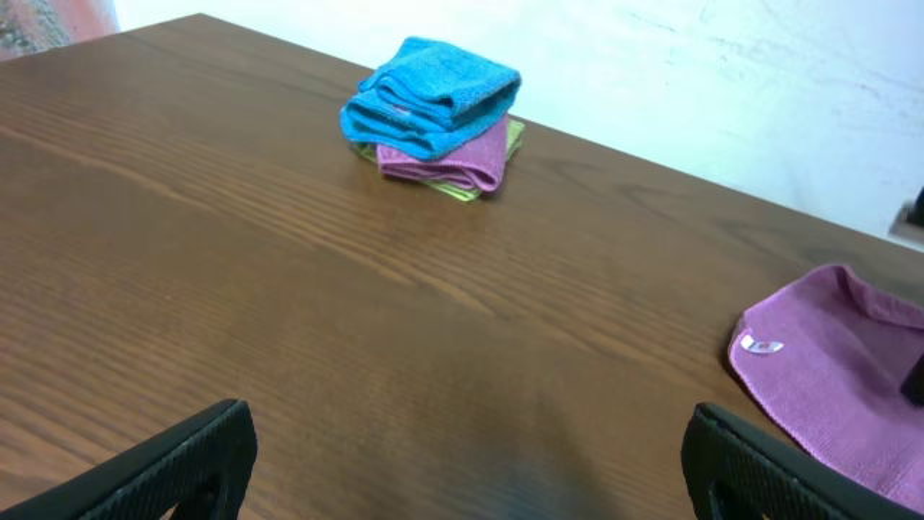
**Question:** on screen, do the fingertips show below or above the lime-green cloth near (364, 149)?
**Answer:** Below.

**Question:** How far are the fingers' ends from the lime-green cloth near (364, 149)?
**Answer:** 14.7 in.

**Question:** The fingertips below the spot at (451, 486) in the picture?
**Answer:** No.

